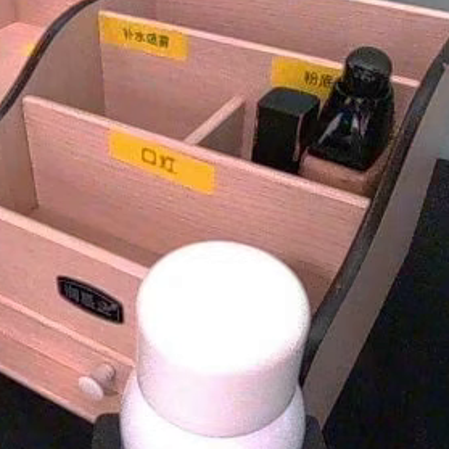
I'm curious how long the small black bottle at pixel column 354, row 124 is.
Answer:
1.7 inches, roughly.
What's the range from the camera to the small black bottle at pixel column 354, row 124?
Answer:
Somewhere near 9.1 inches.
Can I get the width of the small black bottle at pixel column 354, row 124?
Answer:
About 1.0 inches across.
